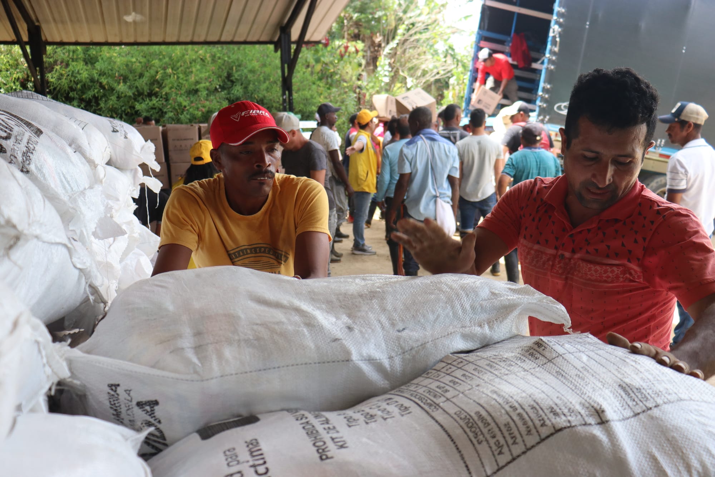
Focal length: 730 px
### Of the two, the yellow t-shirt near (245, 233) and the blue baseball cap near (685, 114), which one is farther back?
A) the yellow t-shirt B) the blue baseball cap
B) the blue baseball cap

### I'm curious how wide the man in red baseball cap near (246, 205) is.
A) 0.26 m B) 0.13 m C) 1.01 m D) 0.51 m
D) 0.51 m

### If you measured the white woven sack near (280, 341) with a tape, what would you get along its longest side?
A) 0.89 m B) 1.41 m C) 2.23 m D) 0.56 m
A) 0.89 m

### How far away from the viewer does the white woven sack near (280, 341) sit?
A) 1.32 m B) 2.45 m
A) 1.32 m

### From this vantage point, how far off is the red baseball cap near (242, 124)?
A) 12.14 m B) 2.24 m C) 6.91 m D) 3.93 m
B) 2.24 m

